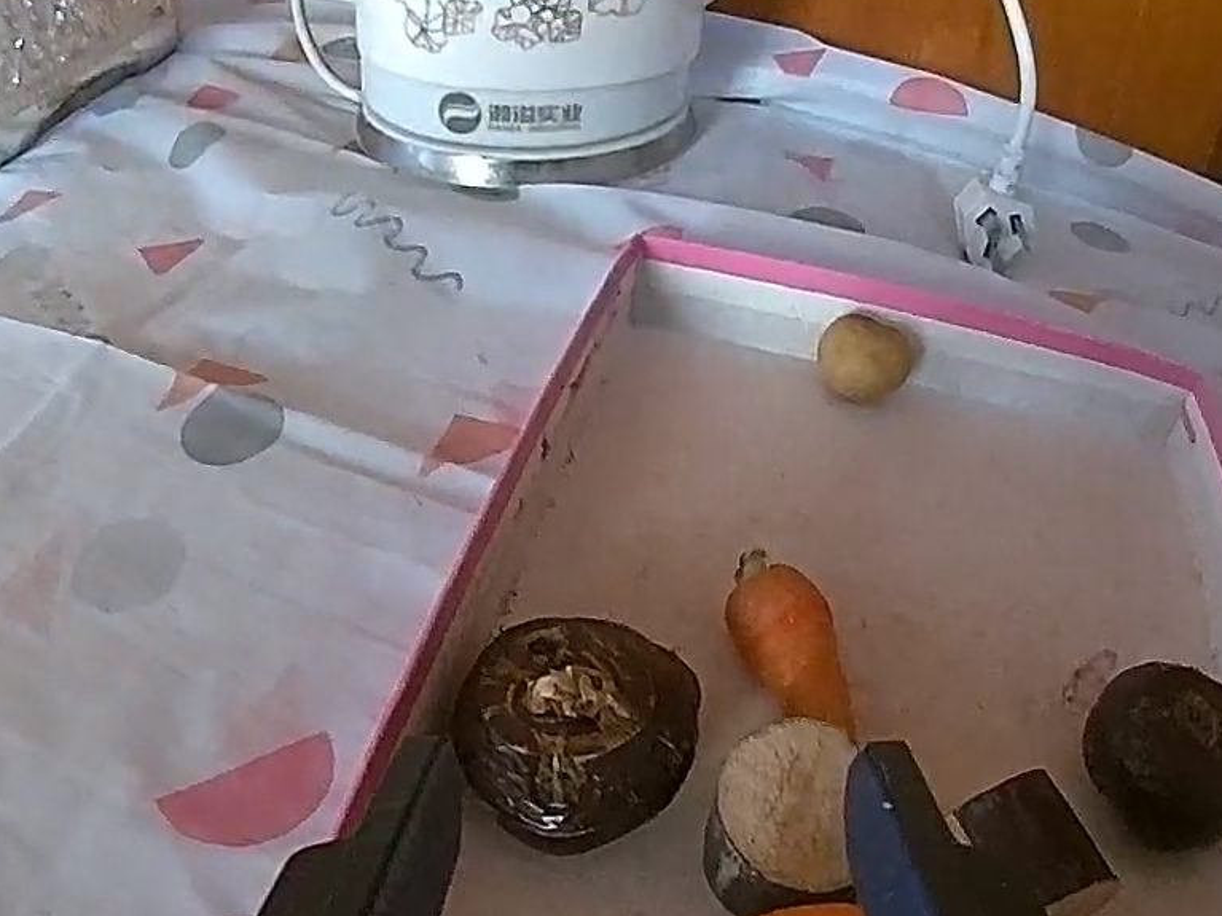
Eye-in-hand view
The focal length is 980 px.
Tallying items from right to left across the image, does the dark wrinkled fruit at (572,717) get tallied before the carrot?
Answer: no
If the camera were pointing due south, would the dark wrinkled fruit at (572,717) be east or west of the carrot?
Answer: east
